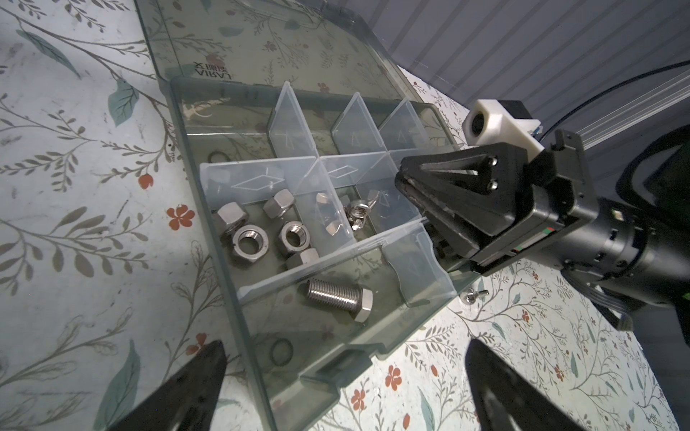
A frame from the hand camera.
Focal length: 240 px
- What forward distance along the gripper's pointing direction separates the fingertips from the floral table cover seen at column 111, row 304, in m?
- Roughly 0.034 metres.
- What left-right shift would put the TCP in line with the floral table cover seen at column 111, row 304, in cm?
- 12.6 centimetres left.
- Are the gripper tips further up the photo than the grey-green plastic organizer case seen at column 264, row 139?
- Nope.
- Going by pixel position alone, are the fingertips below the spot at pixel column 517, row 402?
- Nope.
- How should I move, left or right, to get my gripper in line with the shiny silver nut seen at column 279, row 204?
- Left.
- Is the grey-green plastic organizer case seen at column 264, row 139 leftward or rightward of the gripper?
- Left.
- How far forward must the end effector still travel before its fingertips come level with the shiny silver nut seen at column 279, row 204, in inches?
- Roughly 3.8 inches.
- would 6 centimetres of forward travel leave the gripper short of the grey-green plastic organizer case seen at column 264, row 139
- Yep.
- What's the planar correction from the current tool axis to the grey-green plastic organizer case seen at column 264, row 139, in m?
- 0.072 metres left / 0.046 metres up.
